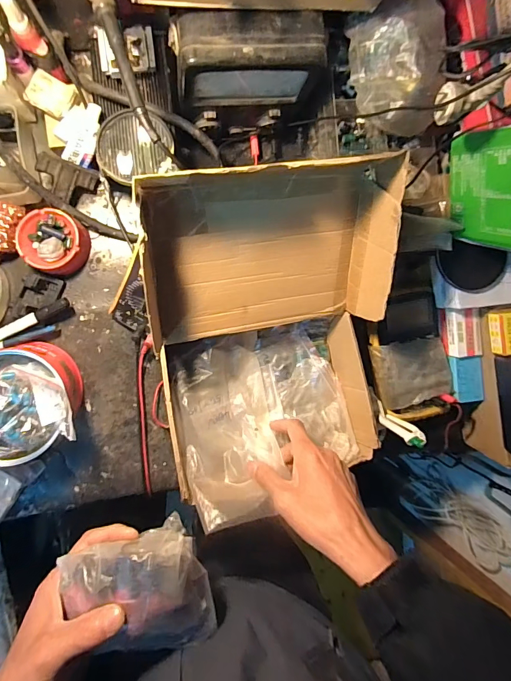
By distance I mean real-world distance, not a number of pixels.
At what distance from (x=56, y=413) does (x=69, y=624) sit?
0.190 m

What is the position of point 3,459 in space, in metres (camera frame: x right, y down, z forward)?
(-0.292, 0.133, 0.424)

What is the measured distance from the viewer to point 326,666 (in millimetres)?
397

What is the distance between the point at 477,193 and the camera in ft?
1.377

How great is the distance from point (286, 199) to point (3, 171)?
1.180 feet

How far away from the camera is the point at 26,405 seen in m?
0.420

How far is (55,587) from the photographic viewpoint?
362 millimetres

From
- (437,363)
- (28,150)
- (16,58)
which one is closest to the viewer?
(16,58)

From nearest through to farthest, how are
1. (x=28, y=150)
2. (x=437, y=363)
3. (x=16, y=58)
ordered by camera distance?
(x=16, y=58)
(x=28, y=150)
(x=437, y=363)

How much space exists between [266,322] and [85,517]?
0.743 metres

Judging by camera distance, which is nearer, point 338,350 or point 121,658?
point 121,658

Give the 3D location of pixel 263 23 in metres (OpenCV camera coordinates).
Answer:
(0.008, -0.324, 0.333)

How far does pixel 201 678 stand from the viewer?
373 mm

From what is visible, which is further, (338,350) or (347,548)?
(338,350)

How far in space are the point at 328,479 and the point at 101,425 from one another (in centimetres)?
30.5

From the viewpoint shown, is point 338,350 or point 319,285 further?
point 338,350

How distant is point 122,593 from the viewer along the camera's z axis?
34.8cm

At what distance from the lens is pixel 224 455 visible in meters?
0.487

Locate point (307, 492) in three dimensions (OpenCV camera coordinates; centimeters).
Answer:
(4.7, 14.5, 41.0)

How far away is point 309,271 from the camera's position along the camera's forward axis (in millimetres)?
446

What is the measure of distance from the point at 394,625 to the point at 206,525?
0.185 metres

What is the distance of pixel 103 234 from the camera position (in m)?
0.483

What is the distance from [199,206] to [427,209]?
11.84 inches
